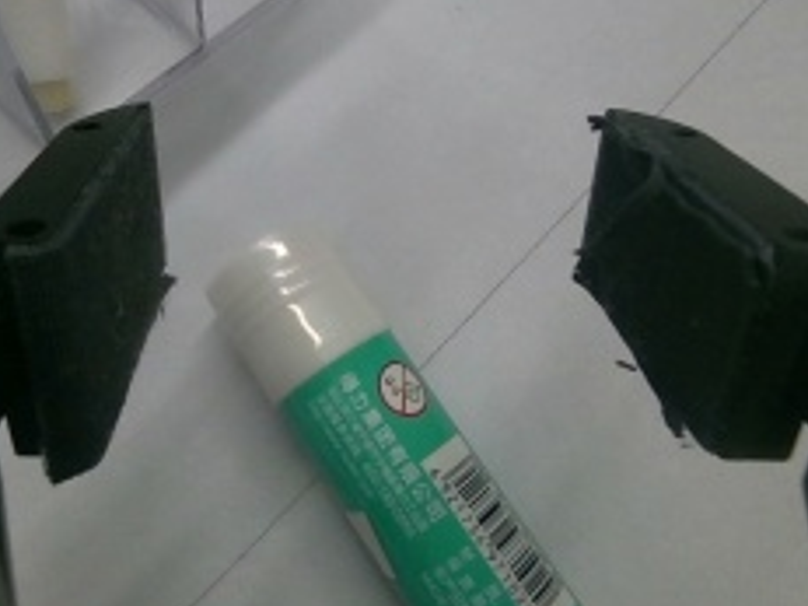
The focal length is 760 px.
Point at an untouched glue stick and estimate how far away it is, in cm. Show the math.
Location: (390, 457)
Edges: (336, 497), (450, 417)
Apparent size = sqrt((450 - 336)^2 + (497 - 417)^2) = 139 px
Real size ≈ 2.4 cm
Depth = focal length * real size / apparent size = 760 * 2.4 / 139 = 13.1 cm
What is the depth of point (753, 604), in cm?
14.5
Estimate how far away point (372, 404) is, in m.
0.128
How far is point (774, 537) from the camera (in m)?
0.150
